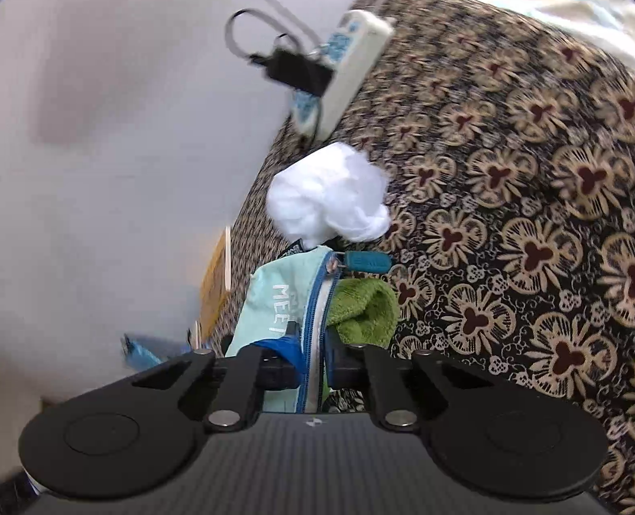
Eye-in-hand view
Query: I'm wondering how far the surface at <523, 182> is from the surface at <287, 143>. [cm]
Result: As the crow flies, the surface at <287, 143> to the surface at <523, 182> is 38.4 cm.
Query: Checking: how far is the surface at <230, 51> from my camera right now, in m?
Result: The surface at <230, 51> sits 0.399 m from the camera.
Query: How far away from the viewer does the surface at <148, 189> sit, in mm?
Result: The surface at <148, 189> sits 566 mm from the camera.
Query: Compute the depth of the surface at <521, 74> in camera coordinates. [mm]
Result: In camera coordinates, the surface at <521, 74> has a depth of 121 mm.
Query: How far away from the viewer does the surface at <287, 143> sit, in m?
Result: The estimated depth of the surface at <287, 143> from the camera is 0.446 m.
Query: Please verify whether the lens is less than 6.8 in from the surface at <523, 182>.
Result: Yes
